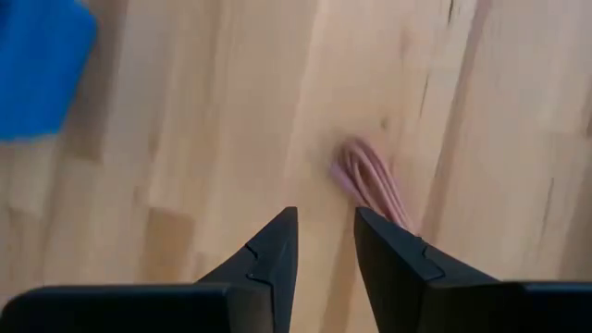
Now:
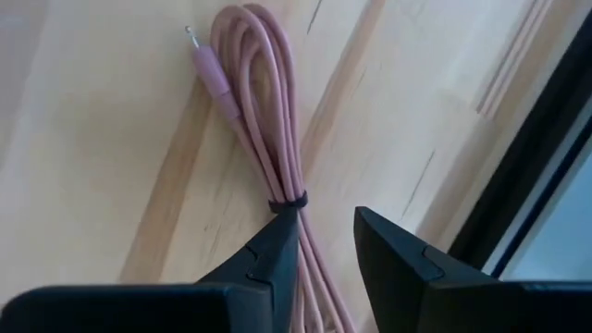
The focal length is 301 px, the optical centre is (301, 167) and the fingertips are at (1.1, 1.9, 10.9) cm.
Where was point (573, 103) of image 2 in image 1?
out of view
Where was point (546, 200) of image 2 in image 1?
out of view
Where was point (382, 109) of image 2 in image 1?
[489, 158]
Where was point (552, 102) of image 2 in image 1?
out of view
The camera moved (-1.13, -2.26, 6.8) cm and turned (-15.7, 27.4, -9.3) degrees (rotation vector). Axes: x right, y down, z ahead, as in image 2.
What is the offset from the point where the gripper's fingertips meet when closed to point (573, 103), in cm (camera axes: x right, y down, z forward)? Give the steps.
In image 1: out of view, so can't triangulate
Depth by eye ≈ 13.4 cm
Right of the camera ≈ 12.3 cm
Down from the camera ≈ -2.9 cm
Offset = (right, down, depth) − fingertips = (12.3, -2.9, 13.4) − (1.1, 1.9, 10.9) = (11.2, -4.8, 2.5) cm
Would the fingertips close on that exact spot? no
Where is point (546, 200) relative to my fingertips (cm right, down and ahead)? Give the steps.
In image 1: out of view, so can't triangulate
Depth by eye ≈ 14.3 cm
Right of the camera ≈ 11.8 cm
Down from the camera ≈ 1.6 cm
Offset = (right, down, depth) − fingertips = (11.8, 1.6, 14.3) − (1.1, 1.9, 10.9) = (10.7, -0.3, 3.4) cm
Would the fingertips close on that exact spot? no
